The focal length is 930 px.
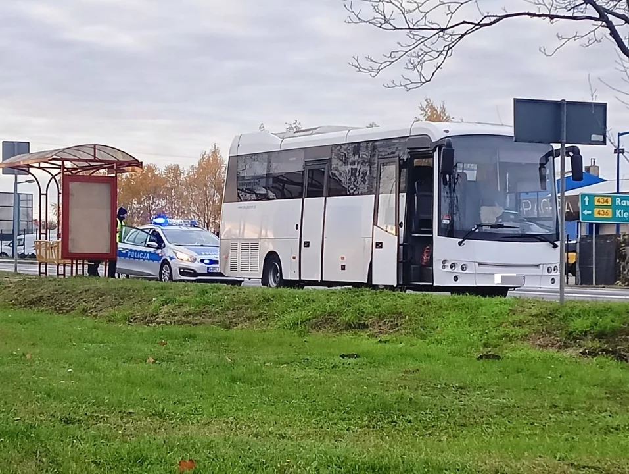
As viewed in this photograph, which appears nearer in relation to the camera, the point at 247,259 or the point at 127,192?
the point at 247,259

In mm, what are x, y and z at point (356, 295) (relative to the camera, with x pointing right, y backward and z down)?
(616, -13625, 861)

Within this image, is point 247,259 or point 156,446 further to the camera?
point 247,259

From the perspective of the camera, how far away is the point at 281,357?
10.3 metres

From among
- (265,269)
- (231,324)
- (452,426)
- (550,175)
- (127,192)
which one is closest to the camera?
(452,426)

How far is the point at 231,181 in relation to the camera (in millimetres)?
22328

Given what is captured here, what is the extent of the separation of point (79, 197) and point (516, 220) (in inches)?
375

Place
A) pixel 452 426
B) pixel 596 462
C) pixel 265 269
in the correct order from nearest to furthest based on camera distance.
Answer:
pixel 596 462
pixel 452 426
pixel 265 269

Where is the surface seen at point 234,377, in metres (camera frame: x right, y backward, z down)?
(-0.74, -8.71, 1.31)

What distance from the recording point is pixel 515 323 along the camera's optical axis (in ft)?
37.1

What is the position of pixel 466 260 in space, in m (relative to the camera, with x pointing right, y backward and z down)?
(2.61, -15.91, 0.40)

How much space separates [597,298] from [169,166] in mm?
54337

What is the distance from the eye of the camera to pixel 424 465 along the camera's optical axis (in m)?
5.59

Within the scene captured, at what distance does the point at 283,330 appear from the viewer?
41.9 feet

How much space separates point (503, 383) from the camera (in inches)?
338

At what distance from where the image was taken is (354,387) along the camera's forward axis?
8.35 meters

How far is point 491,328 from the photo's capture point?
11367 mm

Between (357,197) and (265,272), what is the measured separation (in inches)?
139

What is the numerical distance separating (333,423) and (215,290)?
8381mm

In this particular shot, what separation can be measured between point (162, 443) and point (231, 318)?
25.1ft

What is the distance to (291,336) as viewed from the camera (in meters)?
12.2

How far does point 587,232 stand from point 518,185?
35.7 metres

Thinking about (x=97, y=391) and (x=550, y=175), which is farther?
(x=550, y=175)
